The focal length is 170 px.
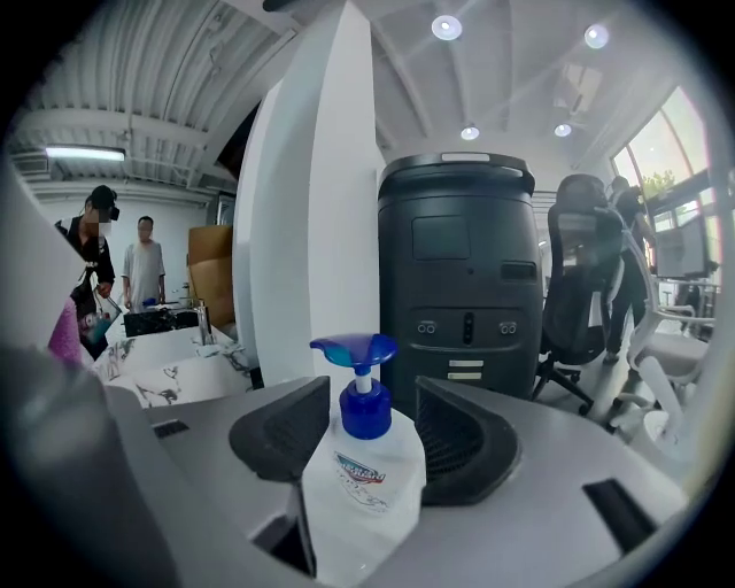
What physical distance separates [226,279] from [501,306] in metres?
1.517

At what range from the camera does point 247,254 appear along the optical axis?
968mm

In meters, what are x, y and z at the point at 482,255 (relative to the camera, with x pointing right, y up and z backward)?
(0.304, 0.100, -0.407)

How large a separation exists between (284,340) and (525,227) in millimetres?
664

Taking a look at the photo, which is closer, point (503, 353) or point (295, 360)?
point (295, 360)

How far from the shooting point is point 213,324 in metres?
0.954

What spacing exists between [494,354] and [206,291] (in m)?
1.547

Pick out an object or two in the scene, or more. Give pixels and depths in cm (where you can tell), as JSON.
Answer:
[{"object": "clear soap dispenser", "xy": [365, 484]}, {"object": "black machine", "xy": [459, 263], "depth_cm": 42.6}, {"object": "white column", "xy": [311, 229], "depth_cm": 25.2}]

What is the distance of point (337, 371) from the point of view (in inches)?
12.44

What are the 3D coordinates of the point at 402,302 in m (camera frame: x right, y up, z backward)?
(0.098, -0.027, -0.489)

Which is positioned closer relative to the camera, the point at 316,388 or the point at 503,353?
the point at 316,388

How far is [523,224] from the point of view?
14.74 inches

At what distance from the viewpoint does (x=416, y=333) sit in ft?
1.570

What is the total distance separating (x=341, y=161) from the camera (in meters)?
0.300

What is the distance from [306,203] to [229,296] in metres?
1.221

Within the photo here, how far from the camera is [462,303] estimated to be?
43.1 centimetres

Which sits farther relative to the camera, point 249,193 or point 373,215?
point 249,193

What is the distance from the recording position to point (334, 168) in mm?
285
